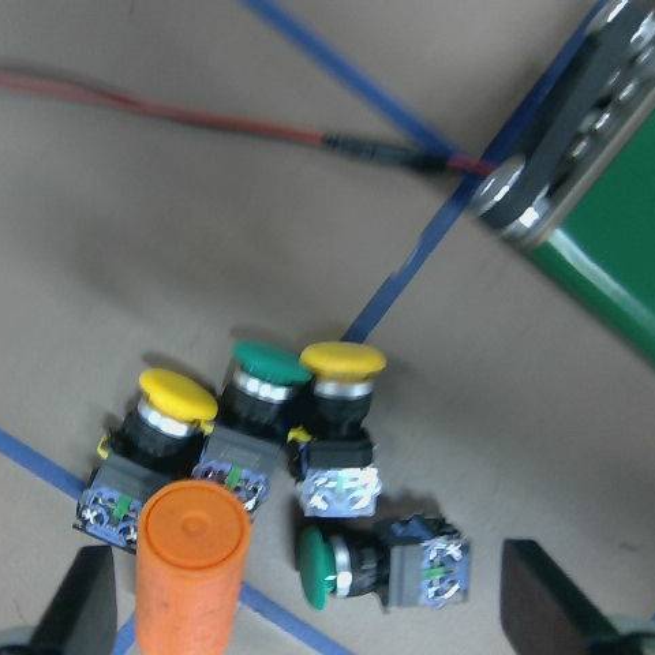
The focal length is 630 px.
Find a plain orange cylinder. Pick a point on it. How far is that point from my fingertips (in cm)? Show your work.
Where the fingertips would meet: at (302, 556), depth ≈ 16.0 cm
Plain orange cylinder: at (193, 535), depth ≈ 25.2 cm
Ahead = object depth - fingertip depth = 25.2 - 16.0 = 9.2 cm
Right of the fingertips ≈ -3.7 cm
Down from the fingertips ≈ 2.5 cm
Straight-line distance = sqrt(ahead^2 + right^2 + down^2) = sqrt(9.2^2 + (-3.7)^2 + 2.5^2) = 10.2 cm
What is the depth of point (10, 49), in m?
0.275
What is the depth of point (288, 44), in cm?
28.7
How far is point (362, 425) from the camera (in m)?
0.318
